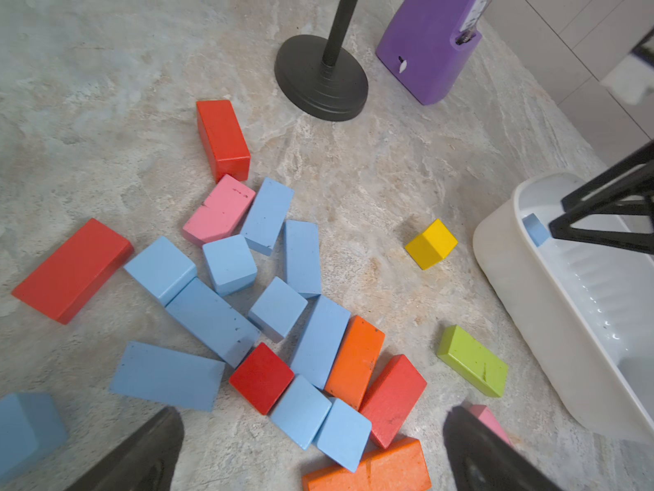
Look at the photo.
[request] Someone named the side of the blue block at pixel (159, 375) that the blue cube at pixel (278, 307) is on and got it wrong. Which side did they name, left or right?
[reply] left
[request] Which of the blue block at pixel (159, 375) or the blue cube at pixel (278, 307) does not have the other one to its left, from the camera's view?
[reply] the blue block
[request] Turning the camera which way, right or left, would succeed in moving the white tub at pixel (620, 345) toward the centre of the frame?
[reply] right
